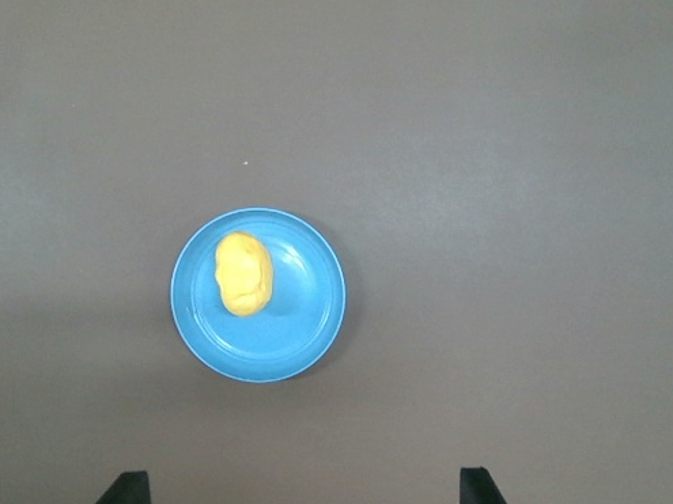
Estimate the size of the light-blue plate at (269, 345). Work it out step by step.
True size: about 19.9 cm
Edge pixels: (258, 208), (258, 382)
Apparent size = 382 - 208 = 174 px
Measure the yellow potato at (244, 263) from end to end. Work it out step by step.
True size: about 9.0 cm
Edge pixels: (244, 232), (244, 315)
Apparent size = 315 - 232 = 83 px
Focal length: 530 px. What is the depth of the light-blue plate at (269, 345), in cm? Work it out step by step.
Depth = focal length * true size / apparent size = 530 * 19.9 / 174 = 60.6 cm
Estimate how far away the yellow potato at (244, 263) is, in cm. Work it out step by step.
Depth = focal length * true size / apparent size = 530 * 9.0 / 83 = 57.5 cm
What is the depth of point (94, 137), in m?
0.608
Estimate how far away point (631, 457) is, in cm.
62.6
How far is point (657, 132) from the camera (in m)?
0.598
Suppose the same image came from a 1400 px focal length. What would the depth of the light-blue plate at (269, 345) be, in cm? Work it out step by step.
Depth = focal length * true size / apparent size = 1400 * 19.9 / 174 = 160.1 cm
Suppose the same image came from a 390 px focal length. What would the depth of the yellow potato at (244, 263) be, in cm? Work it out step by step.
Depth = focal length * true size / apparent size = 390 * 9.0 / 83 = 42.3 cm
